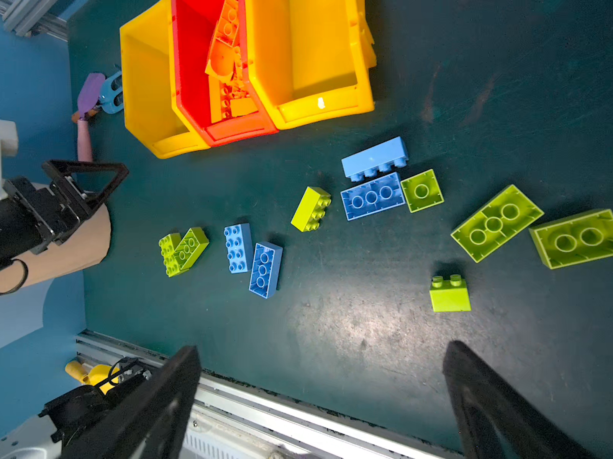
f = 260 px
Would it be wrong to say the small green brick seen at (422, 190) is in the left half of the picture?
yes

If the small green brick seen at (422, 190) were dragged vertically to the bottom of the photo, would the bottom-left quarter contain it?
no

